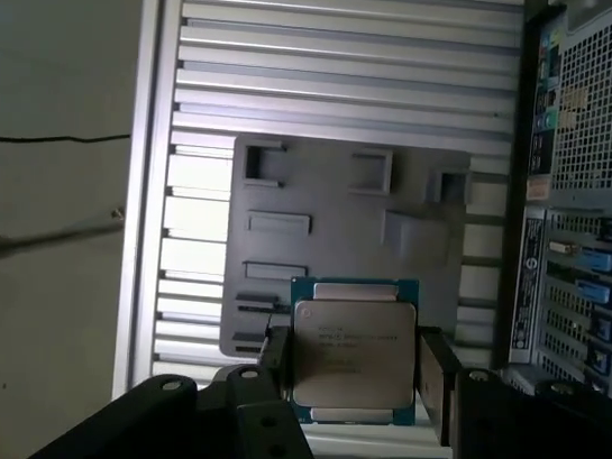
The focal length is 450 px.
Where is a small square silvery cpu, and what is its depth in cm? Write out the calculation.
Pixel: (354, 324)
Edges: (353, 422), (355, 279)
Apparent size = √((355 − 353)² + (422 − 279)²) = 143 px
True size ≈ 5.0 cm
Distance from the camera = focal length × true size ÷ apparent size = 450 × 5.0 ÷ 143 = 15.7 cm
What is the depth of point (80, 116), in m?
1.25
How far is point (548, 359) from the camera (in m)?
0.37
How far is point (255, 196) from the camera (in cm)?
40.9
